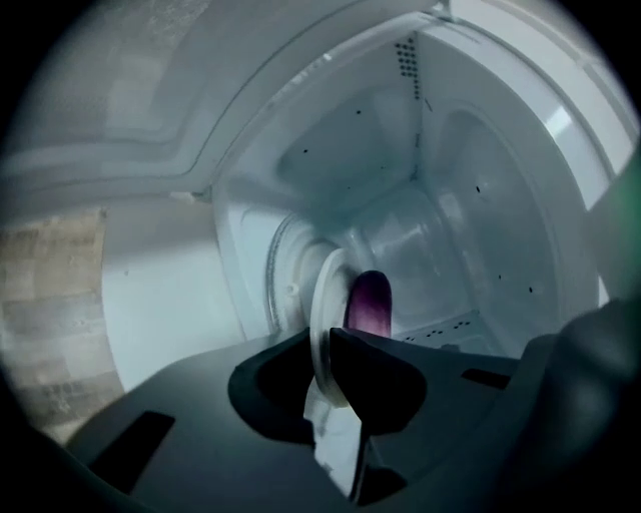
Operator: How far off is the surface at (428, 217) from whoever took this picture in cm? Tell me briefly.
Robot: The estimated depth of the surface at (428, 217) from the camera is 22.2 centimetres.
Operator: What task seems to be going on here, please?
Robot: Moving a dish in or out of a microwave
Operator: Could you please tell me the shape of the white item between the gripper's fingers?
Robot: Round and flat, like a disc
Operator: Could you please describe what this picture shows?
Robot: A gripper with dark fingertips reaches into an open white microwave, where a round white dish and a purple object are visible.
